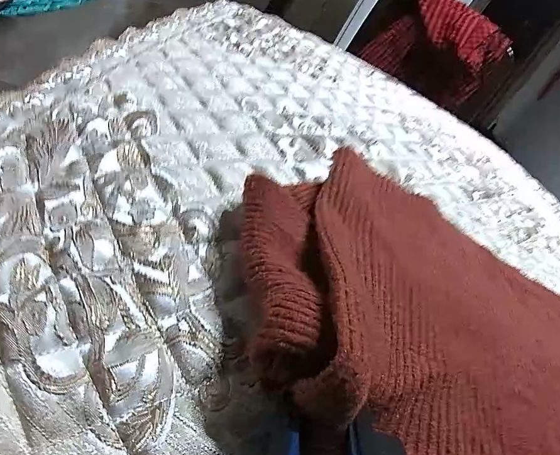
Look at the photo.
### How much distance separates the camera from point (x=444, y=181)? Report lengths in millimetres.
Maybe 336 mm.

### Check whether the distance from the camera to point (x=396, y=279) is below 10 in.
yep

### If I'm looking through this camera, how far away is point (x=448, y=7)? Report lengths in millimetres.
I'd estimate 824 mm.

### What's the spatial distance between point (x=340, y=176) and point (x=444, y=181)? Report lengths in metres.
Around 0.167 m, point to point.

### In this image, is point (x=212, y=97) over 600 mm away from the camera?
nope

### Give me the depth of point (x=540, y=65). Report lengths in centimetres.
271.8 cm.

